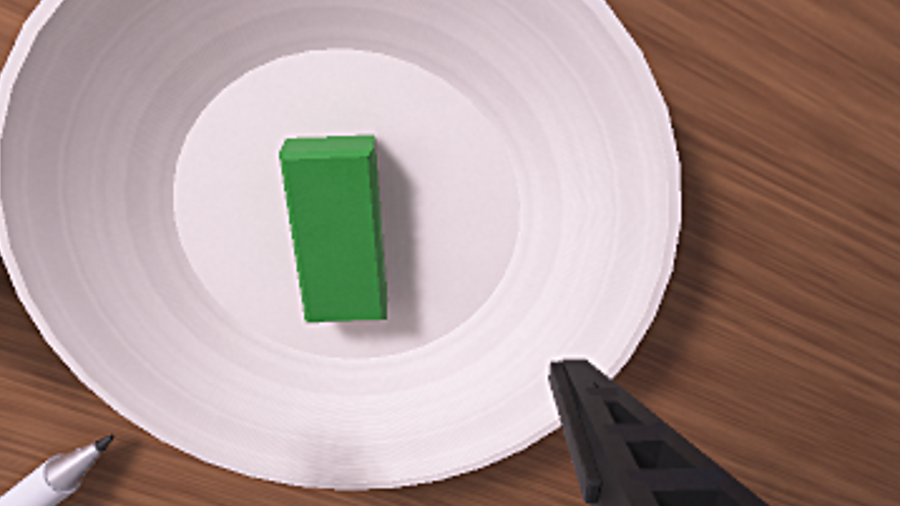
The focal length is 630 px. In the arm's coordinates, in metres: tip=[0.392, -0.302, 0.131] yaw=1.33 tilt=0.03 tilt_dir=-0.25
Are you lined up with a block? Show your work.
Block: pixel (335, 227)
Going straight down, the gripper lands at: (311, 211)
Error right in the picture ≈ 0.006 m
Error up in the picture ≈ -0.005 m
Picture right, in the arm's axes = (cos(yaw), sin(yaw)) = (cos(1.33), sin(1.33)) = (0.238, 0.971)
Picture up, in the arm's axes = (-sin(yaw), cos(yaw)) = (-0.971, 0.238)
Move = error right × picture right + error up × picture up = 0.006 × (0.238, 0.971) + (-0.005) × (-0.971, 0.238) = (0.006, 0.005) m
New position = tip + move = (0.392, -0.302) + (0.006, 0.005) = (0.398, -0.297) m
Distance to move = √(0.006² + 0.005²) = 0.008 m
Lined up (within 0.02 m)? 0.008 < 0.02, so yes
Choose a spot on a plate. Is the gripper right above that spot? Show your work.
Plate: pixel (330, 46)
Going straight down, the gripper lands at: (311, 211)
Error right in the picture ≈ 0.007 m
Error up in the picture ≈ 0.040 m
Picture right, in the arm's axes = (cos(yaw), sin(yaw)) = (cos(1.33), sin(1.33)) = (0.238, 0.971)
Picture up, in the arm's axes = (-sin(yaw), cos(yaw)) = (-0.971, 0.238)
Move = error right × picture right + error up × picture up = 0.007 × (0.238, 0.971) + 0.040 × (-0.971, 0.238) = (-0.037, 0.016) m
New position = tip + move = (0.392, -0.302) + (-0.037, 0.016) = (0.355, -0.286) m
Distance to move = √((-0.037)² + 0.016²) = 0.040 m
Lined up (within 0.02 m)? 0.040 ≥ 0.02, so no
